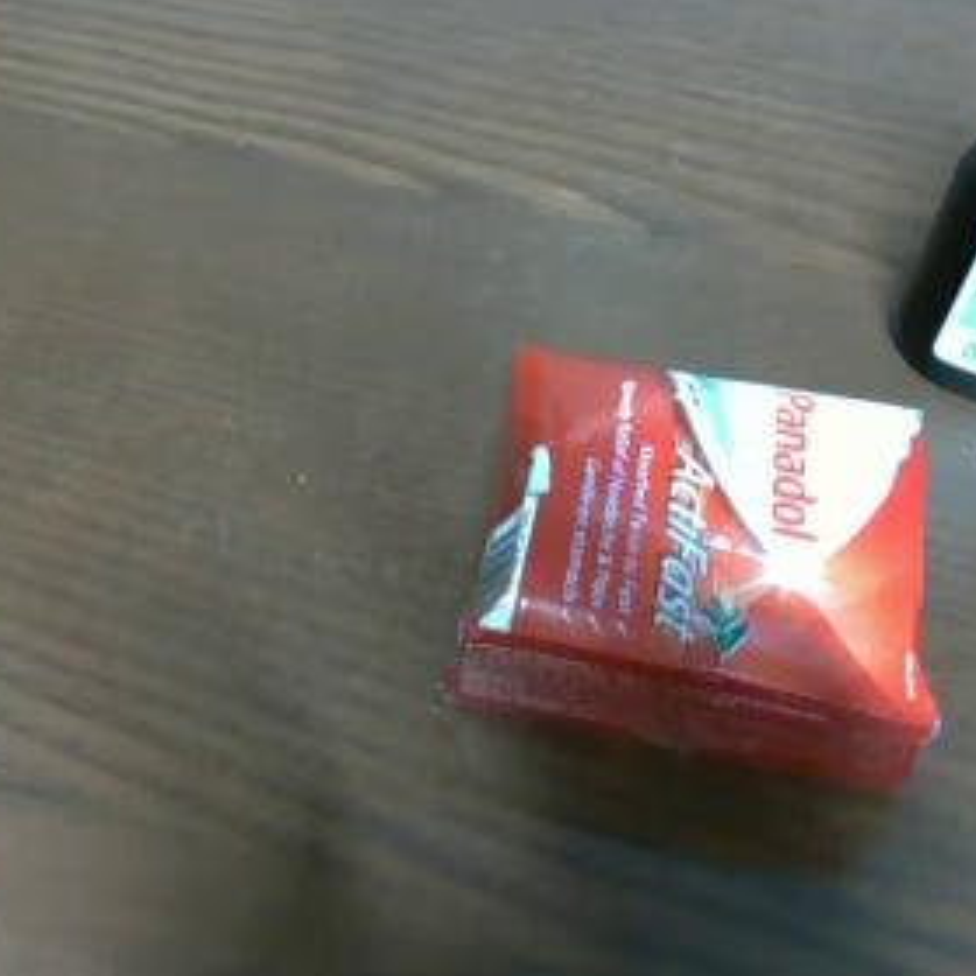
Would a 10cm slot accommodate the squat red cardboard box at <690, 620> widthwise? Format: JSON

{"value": true}

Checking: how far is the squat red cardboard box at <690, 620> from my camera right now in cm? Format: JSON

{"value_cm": 20.0}

